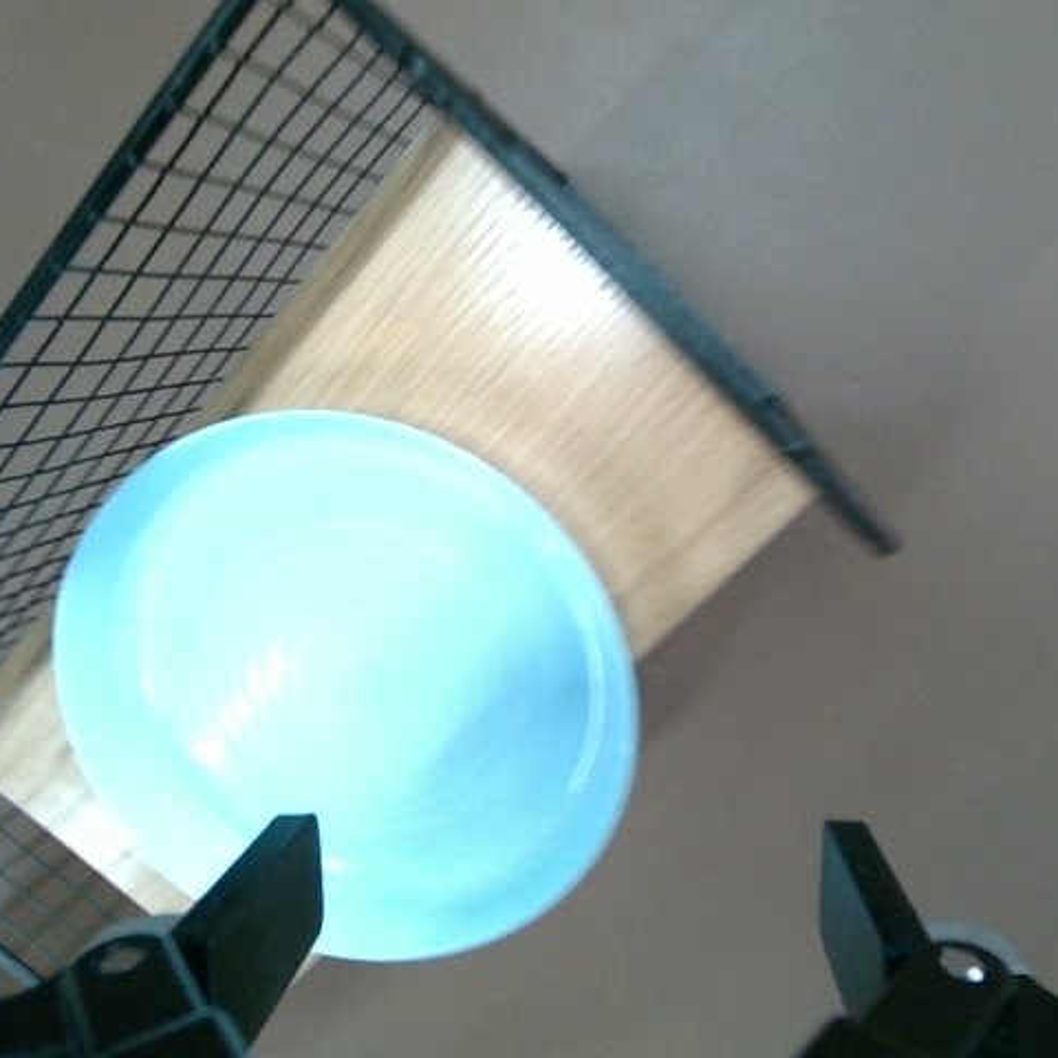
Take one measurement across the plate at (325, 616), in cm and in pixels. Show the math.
True size ≈ 19.0 cm
Edges: (71, 557), (624, 805)
Size in pixels = √((624 - 71)² + (805 - 557)²) = 606 px
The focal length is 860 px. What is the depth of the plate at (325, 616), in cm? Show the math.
Depth = focal length × true size / size in pixels = 860 × 19.0 / 606 = 27.0 cm
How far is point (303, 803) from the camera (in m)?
0.29
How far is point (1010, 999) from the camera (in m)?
0.10
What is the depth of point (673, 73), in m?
0.38
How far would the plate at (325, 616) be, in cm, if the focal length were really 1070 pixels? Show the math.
Depth = focal length × true size / size in pixels = 1070 × 19.0 / 606 = 33.5 cm
